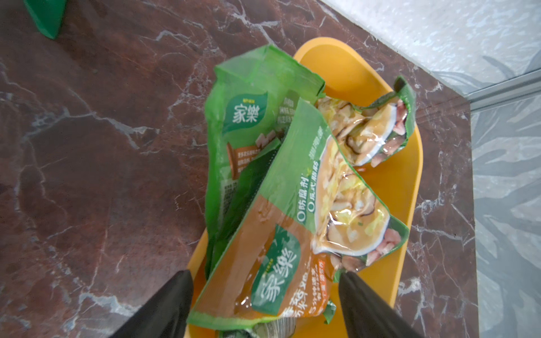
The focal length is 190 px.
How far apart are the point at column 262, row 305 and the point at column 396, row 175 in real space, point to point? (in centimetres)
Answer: 18.2 centimetres
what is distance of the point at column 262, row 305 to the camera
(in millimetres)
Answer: 105 millimetres
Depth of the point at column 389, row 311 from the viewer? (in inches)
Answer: 2.7 inches
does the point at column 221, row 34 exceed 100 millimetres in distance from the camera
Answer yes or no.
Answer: yes
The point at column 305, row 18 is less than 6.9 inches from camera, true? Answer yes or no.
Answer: no
